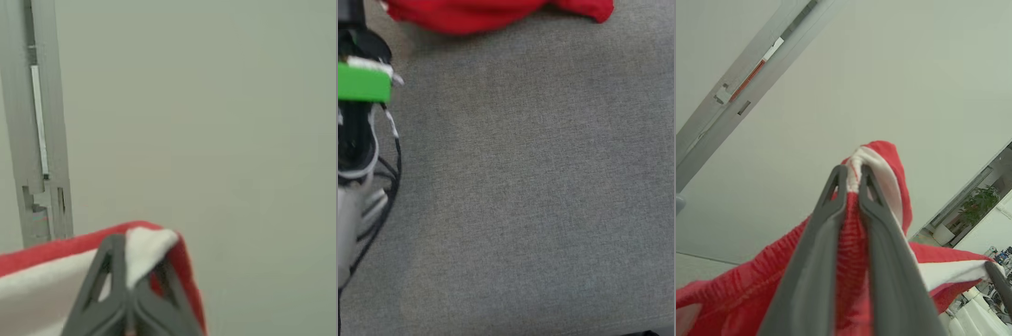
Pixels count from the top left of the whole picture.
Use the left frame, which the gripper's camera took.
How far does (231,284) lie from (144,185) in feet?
0.556

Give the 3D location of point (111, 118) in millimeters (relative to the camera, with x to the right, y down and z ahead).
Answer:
(-70, -60, 530)

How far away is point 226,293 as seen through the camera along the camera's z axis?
1.817 ft

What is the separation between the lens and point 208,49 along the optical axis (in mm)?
507

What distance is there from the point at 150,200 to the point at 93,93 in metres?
0.151

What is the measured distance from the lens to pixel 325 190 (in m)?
0.523

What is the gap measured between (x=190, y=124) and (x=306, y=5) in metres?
0.173

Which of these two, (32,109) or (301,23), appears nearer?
(301,23)

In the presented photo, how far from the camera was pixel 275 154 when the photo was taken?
1.707ft

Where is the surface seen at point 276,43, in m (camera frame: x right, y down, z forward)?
(0.117, -0.135, 0.501)

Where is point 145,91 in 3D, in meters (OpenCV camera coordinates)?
(-0.028, -0.091, 0.521)

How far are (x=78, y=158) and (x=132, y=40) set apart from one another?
156 mm

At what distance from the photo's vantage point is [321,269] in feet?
1.767

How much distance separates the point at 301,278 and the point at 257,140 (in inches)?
7.18

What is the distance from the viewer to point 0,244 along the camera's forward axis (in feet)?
1.872

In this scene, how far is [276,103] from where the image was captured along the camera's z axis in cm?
51.2

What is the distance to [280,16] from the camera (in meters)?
0.496

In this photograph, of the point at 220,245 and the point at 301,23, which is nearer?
the point at 301,23

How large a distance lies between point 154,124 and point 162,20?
0.117 meters

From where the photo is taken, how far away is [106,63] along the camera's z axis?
51.9 centimetres
